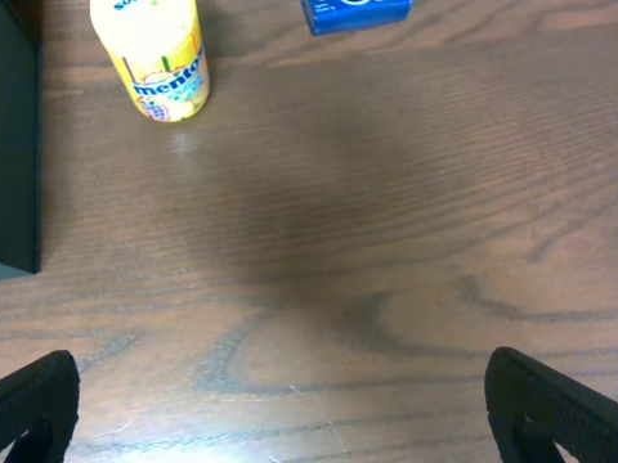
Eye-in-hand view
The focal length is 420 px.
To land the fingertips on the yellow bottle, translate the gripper 6.8 cm to the left, 7.4 cm up and 16.9 cm forward.
